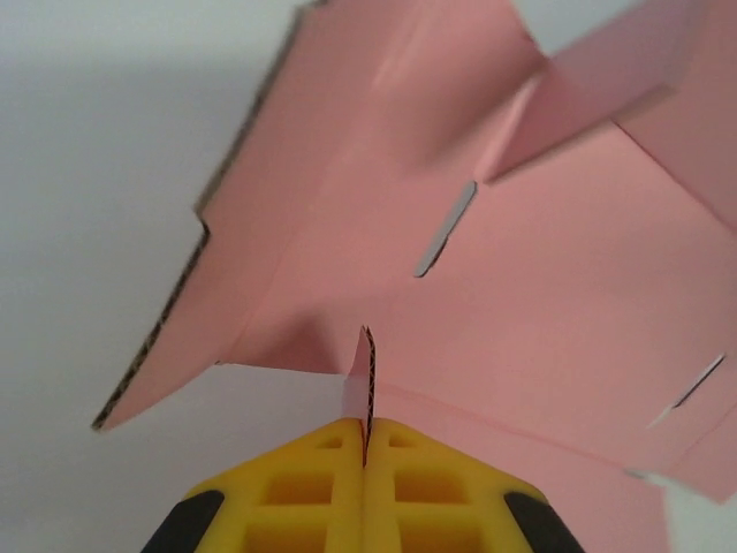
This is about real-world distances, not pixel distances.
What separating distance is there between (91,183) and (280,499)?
143mm

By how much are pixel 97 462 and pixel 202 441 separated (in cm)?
3.6

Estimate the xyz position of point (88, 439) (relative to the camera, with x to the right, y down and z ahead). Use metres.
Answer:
(-0.101, 0.059, 0.163)

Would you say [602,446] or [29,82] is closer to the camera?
[29,82]

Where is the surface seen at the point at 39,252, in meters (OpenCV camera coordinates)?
(-0.118, -0.009, 0.162)

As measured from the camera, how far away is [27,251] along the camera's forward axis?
0.161m

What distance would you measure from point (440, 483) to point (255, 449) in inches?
4.94

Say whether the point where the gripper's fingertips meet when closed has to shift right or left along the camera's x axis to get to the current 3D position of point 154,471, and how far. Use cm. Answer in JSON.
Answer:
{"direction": "left", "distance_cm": 8.0}

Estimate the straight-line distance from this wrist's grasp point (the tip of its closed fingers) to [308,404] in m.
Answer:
0.103

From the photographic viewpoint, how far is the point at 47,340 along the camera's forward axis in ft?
0.543

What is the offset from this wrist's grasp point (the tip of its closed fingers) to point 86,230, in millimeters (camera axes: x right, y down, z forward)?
(-104, -51, 72)

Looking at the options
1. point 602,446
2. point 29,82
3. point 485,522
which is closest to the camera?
point 485,522

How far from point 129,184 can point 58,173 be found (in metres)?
0.024

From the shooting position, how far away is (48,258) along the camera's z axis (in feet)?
0.535

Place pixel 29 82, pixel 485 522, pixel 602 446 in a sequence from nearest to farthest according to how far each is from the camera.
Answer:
1. pixel 485 522
2. pixel 29 82
3. pixel 602 446

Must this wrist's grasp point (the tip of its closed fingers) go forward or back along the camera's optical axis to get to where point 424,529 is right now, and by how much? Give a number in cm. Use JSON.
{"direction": "back", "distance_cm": 3.5}

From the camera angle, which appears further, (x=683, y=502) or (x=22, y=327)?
(x=683, y=502)

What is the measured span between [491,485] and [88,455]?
156 millimetres

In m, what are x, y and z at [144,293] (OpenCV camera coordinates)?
(-0.084, 0.006, 0.172)

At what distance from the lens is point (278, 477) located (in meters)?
0.070

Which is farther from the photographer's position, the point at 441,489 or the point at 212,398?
the point at 212,398

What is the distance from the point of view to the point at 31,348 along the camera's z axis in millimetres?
164

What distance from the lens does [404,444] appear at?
0.081 m

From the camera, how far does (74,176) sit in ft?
0.528

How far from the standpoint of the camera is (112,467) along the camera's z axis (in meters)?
0.162

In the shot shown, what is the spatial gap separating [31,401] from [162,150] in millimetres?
102

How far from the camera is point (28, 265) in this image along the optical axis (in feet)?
0.529
